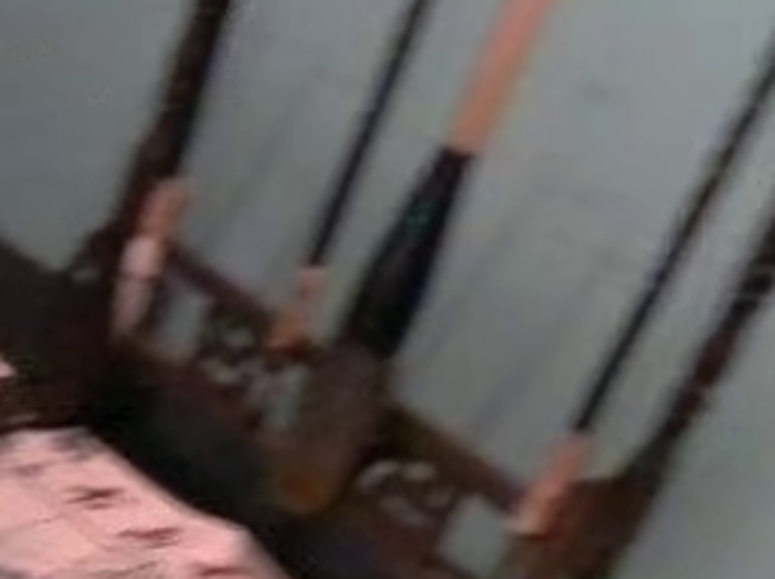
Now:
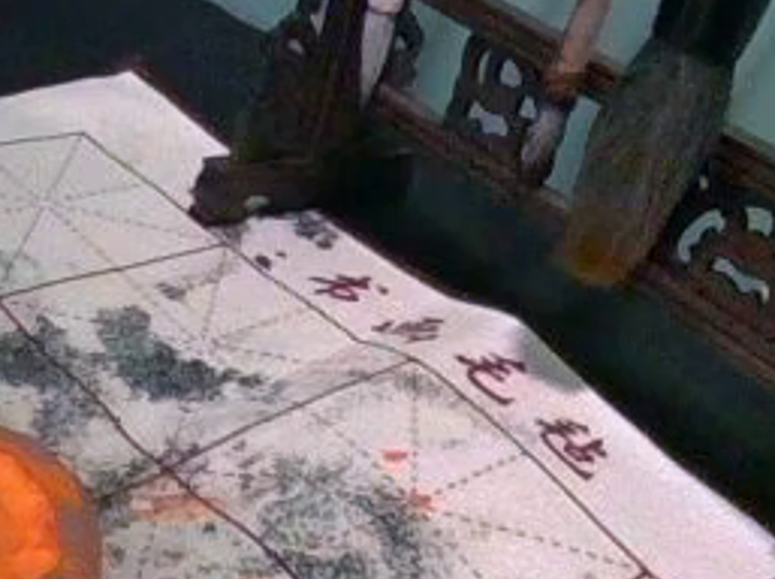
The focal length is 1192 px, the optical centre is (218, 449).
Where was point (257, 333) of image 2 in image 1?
[21, 534]
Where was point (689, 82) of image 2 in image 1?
[364, 371]
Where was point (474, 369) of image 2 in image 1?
[202, 573]
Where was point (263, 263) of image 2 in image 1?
[29, 472]
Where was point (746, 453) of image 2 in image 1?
out of view
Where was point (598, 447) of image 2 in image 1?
out of view
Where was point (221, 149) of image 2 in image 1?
out of view
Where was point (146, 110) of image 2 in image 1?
out of view
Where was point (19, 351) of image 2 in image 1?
out of view
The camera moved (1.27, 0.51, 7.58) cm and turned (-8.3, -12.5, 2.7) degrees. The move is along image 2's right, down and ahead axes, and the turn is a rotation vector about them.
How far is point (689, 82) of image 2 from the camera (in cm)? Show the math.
Same point in image 1: (364, 371)
Lens distortion: small
Without the rotation = (364, 371) rotated by (8.3, 12.5, -2.7) degrees = (638, 171)
Shift in y = 171 - 82 = 89 px
Pixels from centre = 171 - 449 = -278 px
Depth = (focal length * move down - pixels from centre * move ahead) / shift = (1192 * 0.51 - (-278) * 7.58) / 89 = (607.92 - (-2107.24)) / 89 = 2715.16 / 89 = 30.5 cm
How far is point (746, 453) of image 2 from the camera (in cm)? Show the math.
Same point in image 1: out of view, so can't triangulate
Estimated depth ≈ 38.4 cm
